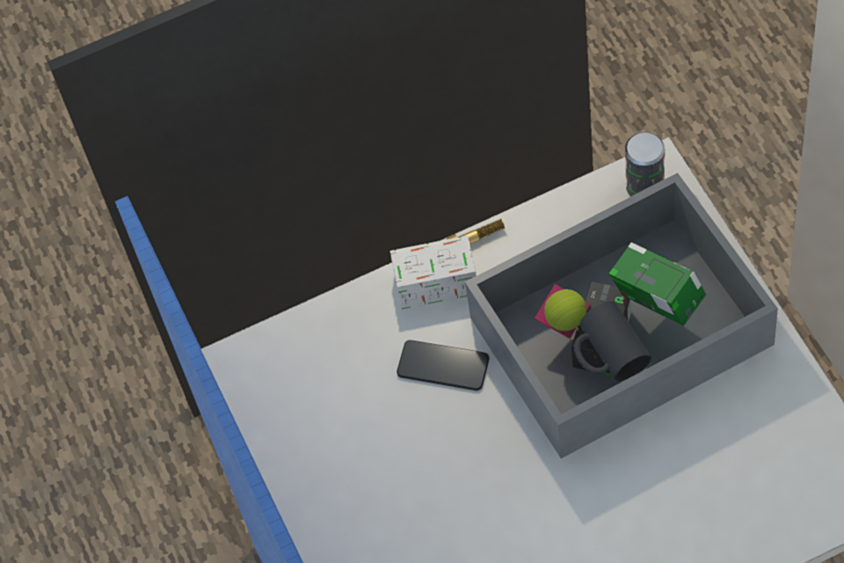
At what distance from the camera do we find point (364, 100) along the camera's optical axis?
3830 millimetres

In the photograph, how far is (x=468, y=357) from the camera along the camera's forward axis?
11.576 ft

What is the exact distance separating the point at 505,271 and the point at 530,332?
0.422 feet

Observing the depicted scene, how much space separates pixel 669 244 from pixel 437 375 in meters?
0.45

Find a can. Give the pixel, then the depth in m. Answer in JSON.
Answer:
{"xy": [643, 162], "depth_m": 3.553}

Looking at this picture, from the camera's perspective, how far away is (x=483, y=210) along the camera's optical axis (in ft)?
14.11

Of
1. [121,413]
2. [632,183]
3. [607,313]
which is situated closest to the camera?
[607,313]

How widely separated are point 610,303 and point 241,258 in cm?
91.4

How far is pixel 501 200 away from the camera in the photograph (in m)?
4.30

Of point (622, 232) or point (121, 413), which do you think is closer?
point (622, 232)

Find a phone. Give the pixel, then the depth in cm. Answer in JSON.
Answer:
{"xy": [443, 365], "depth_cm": 352.5}

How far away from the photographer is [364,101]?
3832mm

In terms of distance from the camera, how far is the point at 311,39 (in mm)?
3625

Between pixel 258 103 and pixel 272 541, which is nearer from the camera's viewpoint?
pixel 272 541

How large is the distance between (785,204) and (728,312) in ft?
3.59

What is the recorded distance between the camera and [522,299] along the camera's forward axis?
140.94 inches

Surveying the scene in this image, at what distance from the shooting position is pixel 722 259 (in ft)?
11.45

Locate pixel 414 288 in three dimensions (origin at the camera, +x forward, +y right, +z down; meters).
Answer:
(3.546, -0.012, 0.012)

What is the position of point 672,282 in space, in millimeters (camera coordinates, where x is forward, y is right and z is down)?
(3369, 391, 2)
